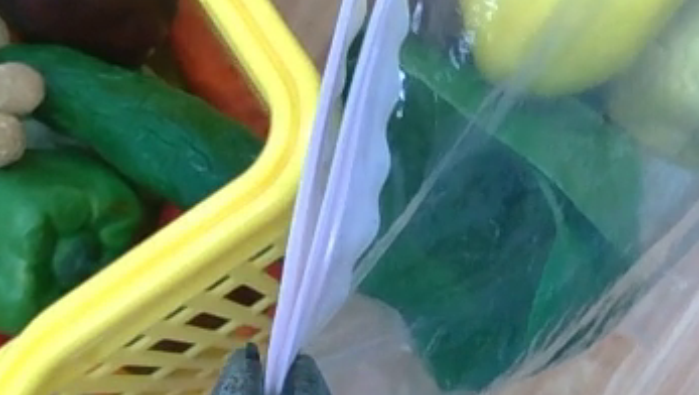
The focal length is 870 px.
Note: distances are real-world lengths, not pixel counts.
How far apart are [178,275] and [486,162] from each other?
0.070 m

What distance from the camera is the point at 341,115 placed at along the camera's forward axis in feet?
0.465

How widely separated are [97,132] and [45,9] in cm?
6.2

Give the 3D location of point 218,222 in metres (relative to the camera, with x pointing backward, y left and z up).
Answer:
(-0.187, 0.029, -0.006)

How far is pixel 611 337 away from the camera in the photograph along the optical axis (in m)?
0.392

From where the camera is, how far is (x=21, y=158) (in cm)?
32.1

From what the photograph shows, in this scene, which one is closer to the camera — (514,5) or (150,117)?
(514,5)

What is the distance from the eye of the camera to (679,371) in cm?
38.3

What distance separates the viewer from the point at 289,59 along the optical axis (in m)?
0.190

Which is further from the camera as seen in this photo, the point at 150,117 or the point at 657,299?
the point at 657,299

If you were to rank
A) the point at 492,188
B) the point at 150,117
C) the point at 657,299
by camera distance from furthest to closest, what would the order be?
1. the point at 657,299
2. the point at 150,117
3. the point at 492,188

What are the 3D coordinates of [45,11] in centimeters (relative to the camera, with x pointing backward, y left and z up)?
(-35.2, 12.4, 7.6)

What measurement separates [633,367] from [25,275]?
10.21 inches

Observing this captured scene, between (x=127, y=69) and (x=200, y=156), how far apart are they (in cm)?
9.0

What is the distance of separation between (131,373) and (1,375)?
74 mm

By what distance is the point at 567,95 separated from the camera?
192 millimetres

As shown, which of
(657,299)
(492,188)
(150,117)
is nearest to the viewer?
(492,188)

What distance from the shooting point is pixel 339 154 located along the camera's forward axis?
137mm

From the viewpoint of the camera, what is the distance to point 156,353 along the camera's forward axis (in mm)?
251

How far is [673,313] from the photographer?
0.390 meters

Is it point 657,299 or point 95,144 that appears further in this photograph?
point 657,299

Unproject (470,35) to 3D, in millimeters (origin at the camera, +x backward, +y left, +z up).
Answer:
(-185, -24, 33)

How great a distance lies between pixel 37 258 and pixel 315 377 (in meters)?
0.214
